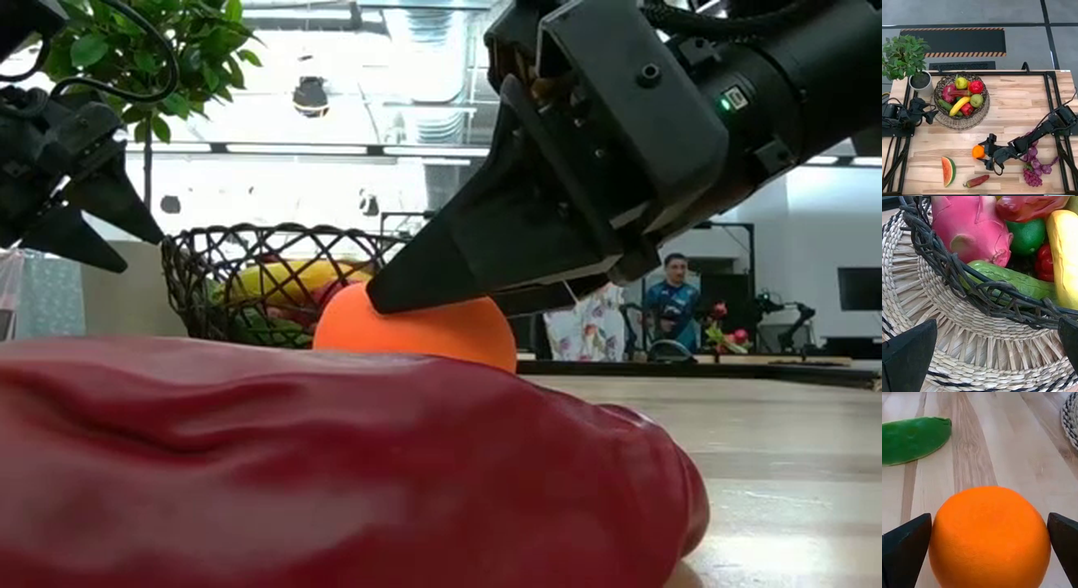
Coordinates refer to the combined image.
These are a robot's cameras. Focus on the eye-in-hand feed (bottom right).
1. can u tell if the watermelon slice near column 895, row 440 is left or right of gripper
Left
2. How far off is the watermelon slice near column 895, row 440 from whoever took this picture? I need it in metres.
Roughly 0.200 metres
